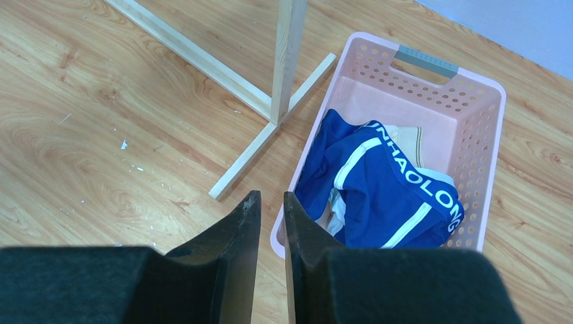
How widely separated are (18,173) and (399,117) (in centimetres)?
52.3

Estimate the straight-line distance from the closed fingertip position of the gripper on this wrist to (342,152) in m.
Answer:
0.178

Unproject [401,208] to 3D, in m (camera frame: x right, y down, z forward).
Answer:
(0.126, 0.051, 0.311)

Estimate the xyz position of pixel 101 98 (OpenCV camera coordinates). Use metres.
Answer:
(-0.260, -0.088, 0.409)

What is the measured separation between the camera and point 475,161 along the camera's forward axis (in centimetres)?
35.3

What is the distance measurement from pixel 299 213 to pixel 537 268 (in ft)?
1.450

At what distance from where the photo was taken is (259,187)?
38.6cm

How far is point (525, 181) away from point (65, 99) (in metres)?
0.668

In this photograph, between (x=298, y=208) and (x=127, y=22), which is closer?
(x=298, y=208)

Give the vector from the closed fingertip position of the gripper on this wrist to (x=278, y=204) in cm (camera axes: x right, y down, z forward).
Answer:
(-0.2, 3.8, 23.2)

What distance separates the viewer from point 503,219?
39.6 cm

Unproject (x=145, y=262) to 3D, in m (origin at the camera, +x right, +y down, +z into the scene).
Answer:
(-0.016, 0.012, 0.033)

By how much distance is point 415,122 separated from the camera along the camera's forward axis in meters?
0.430

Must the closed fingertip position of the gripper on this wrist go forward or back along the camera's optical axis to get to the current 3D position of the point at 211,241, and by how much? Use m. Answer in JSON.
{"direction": "back", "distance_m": 0.067}

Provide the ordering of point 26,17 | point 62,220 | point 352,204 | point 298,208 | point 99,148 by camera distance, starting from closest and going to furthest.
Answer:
point 298,208
point 352,204
point 62,220
point 99,148
point 26,17

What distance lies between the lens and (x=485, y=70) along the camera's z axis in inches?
18.51

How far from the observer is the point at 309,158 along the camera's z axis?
1.103 ft

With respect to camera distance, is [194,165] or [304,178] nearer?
[304,178]

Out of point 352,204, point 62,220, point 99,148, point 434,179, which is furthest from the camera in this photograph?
point 99,148

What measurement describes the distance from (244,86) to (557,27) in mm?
467

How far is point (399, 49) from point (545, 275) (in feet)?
1.154

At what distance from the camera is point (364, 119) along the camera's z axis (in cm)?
42.4

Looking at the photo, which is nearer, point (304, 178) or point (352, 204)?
point (352, 204)

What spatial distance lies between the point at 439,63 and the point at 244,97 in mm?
255

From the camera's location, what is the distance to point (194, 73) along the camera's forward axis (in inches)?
17.00

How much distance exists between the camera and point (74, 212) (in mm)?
360

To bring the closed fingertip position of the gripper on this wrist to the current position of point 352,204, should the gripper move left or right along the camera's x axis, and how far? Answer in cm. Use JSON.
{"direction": "right", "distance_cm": 7.5}
